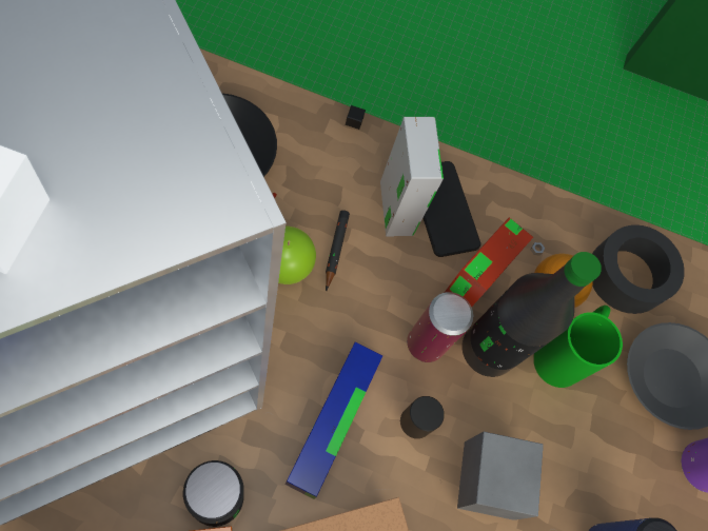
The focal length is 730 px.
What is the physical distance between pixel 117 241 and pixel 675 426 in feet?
2.682

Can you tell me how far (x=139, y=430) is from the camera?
29.68 inches

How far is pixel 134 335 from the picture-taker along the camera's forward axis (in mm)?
519

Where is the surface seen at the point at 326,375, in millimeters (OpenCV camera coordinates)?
(-36, 142, 949)

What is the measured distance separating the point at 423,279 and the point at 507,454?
0.880ft

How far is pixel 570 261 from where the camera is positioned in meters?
0.720

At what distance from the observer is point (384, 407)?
945mm

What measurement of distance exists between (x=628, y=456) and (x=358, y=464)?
35.3 centimetres

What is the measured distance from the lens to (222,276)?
1.788 feet

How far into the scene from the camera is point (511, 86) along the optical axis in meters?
1.931

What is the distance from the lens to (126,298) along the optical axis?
0.528 m

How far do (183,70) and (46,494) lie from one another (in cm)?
60.6

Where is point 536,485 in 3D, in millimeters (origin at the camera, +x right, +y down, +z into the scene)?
(209, 252, 852)

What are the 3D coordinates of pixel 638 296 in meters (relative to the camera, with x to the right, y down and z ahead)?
(0.382, 0.042, 1.002)

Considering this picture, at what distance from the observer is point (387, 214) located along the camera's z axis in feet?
3.356

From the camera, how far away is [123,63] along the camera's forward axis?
445 mm
